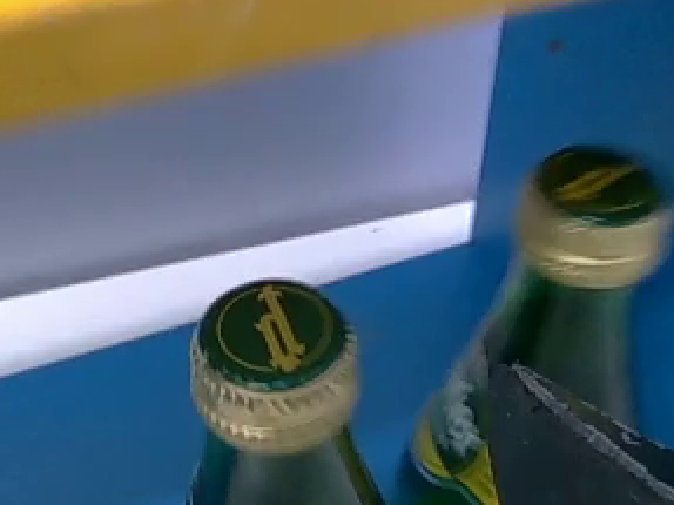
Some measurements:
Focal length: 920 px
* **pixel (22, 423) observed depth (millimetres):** 361
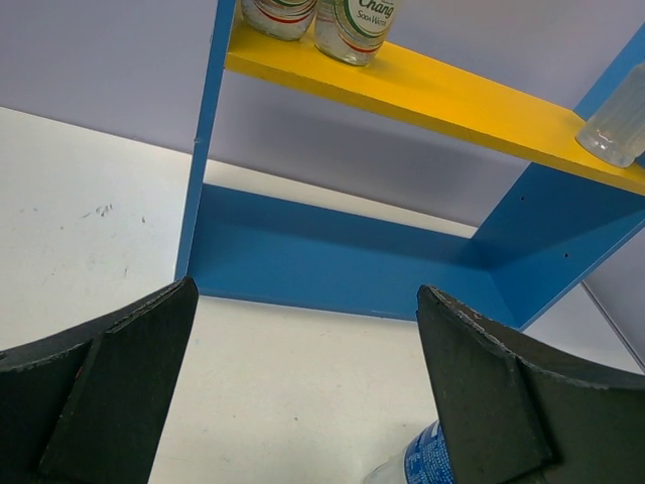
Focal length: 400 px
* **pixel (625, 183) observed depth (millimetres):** 408
